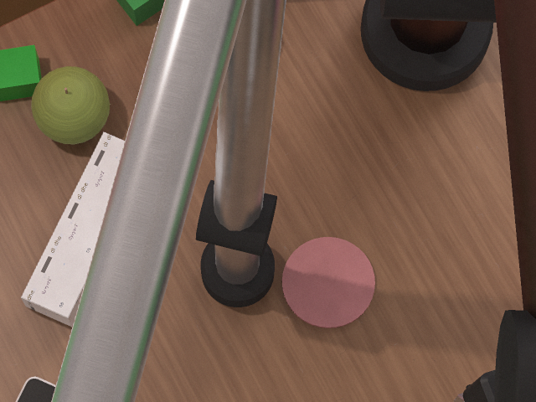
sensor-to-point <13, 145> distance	1.57 metres
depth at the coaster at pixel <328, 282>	1.53 metres
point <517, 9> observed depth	0.97 metres
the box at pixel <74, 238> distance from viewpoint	1.50 metres
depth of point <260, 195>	1.29 metres
